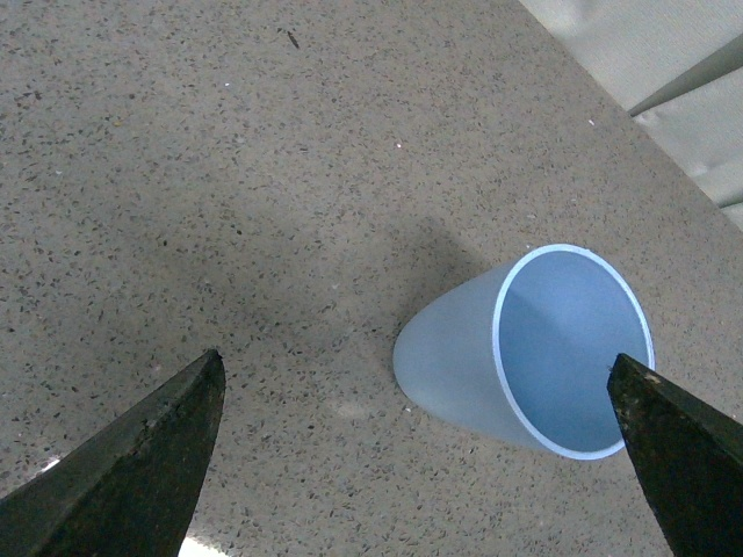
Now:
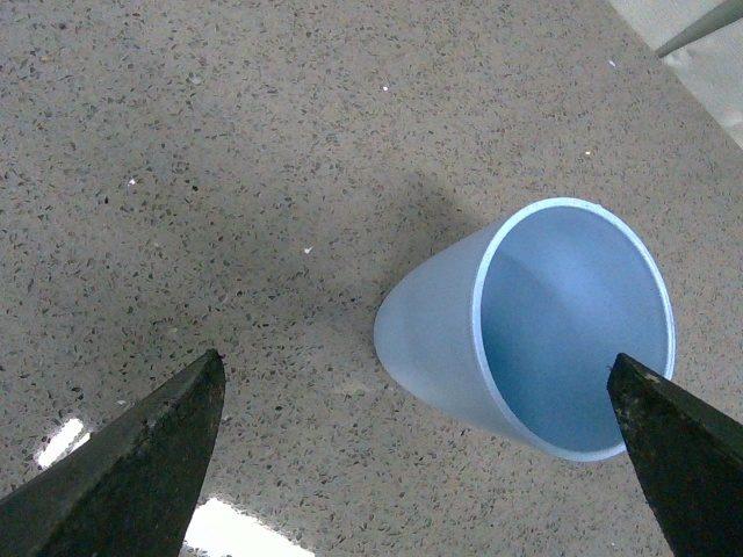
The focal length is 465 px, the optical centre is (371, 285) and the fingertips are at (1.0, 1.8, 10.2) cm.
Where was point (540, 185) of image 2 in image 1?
[533, 228]
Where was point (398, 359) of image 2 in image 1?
[419, 380]
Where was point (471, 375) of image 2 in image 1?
[491, 388]
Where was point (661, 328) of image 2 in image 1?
[643, 355]
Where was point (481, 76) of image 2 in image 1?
[479, 134]
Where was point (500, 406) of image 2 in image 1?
[517, 415]
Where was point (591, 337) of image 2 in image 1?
[584, 360]
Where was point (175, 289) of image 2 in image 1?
[223, 320]
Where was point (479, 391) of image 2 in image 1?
[498, 403]
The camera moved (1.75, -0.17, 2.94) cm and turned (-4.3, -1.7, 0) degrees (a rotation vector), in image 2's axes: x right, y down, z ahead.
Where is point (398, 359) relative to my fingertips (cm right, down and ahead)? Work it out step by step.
Same point in image 1: (419, 380)
Lens distortion: small
Corrected for the turn = (419, 380) rotated by (4.3, 1.7, 0) degrees = (432, 344)
Parallax in x = 432 - 398 = 34 px
Pixels from centre = 432 - 371 = 61 px
Depth = (focal length × move right - pixels from centre × move ahead) / parallax = (465 × 1.75 - 61 × 2.94) / 34 = (813.75 - 179.34) / 34 = 634.41 / 34 = 18.7 cm
Right of the camera = (x - centre x) × depth / focal length = (398 - 371) × 18.7 / 465 = 1.1 cm
Down from the camera = (y - centre y) × depth / focal length = (359 - 285) × 18.7 / 465 = 3.0 cm
Offset = (right, down, depth) - fingertips = (1.1, 3.0, 18.7) - (1.0, 1.8, 10.2) = (0.1, 1.2, 8.5) cm
Between the fingers? no
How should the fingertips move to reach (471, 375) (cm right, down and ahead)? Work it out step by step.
Same point in image 1: (491, 388)
Lens distortion: small
Corrected for the turn = (491, 388) rotated by (4.3, 1.7, 0) degrees = (504, 353)
Parallax in x = 504 - 471 = 33 px
Pixels from centre = 504 - 371 = 133 px
Depth = (focal length × move right - pixels from centre × move ahead) / parallax = (465 × 1.75 - 133 × 2.94) / 33 = (813.75 - 391.02) / 33 = 422.73 / 33 = 12.8 cm
Right of the camera = (x - centre x) × depth / focal length = (471 - 371) × 12.8 / 465 = 2.8 cm
Down from the camera = (y - centre y) × depth / focal length = (375 - 285) × 12.8 / 465 = 2.5 cm
Offset = (right, down, depth) - fingertips = (2.8, 2.5, 12.8) - (1.0, 1.8, 10.2) = (1.8, 0.7, 2.6) cm
Between the fingers? no
